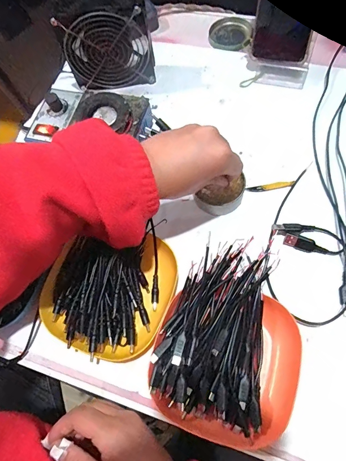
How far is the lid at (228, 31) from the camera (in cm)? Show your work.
Endpoints: (208, 34), (252, 34)
Actual size ≈ 7.0 cm
Size in the image = 252 − 208 = 44 px
Focal length ≈ 320 px
Depth = focal length × actual size / size in the image = 320 × 7.0 / 44 = 50.9 cm
